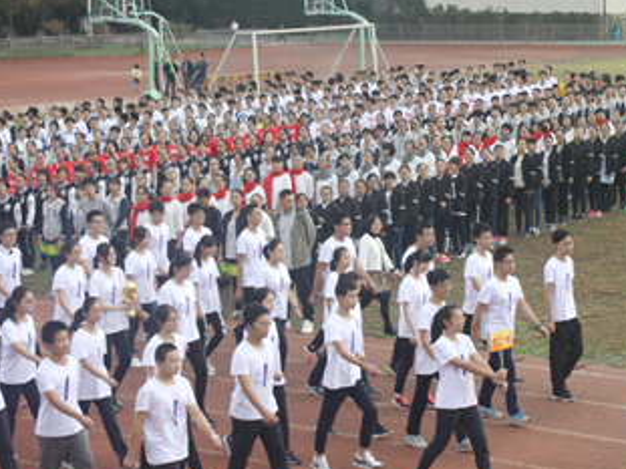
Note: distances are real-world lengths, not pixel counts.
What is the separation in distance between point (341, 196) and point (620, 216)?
7.29 meters

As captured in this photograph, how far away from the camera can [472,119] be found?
76.5 feet

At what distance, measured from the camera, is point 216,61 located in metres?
61.7

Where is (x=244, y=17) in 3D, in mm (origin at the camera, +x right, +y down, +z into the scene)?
(-4523, -14403, 77685)

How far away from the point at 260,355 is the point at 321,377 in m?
3.36

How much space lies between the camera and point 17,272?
12.8m

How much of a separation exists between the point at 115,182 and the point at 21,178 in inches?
116

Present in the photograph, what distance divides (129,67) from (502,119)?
121 feet

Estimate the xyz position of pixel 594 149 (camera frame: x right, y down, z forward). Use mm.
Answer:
(5013, -1505, 20619)

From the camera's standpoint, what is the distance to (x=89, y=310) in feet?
32.2

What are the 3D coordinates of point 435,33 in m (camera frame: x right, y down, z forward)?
(7.32, -12.00, 69.47)

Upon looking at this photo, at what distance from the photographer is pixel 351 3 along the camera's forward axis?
7424cm

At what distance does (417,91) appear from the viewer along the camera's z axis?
27.7 metres

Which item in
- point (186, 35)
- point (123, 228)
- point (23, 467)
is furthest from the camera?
point (186, 35)

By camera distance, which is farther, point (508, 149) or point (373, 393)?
point (508, 149)

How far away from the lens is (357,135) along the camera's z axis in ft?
73.4

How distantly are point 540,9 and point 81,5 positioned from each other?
30.0m

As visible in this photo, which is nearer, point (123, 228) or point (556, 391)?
point (556, 391)

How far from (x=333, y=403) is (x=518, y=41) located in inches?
2309

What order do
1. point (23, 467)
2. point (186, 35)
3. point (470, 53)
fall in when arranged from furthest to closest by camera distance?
point (186, 35)
point (470, 53)
point (23, 467)

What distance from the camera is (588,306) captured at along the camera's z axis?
15168mm

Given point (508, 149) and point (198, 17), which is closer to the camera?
point (508, 149)

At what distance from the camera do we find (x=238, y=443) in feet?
30.0
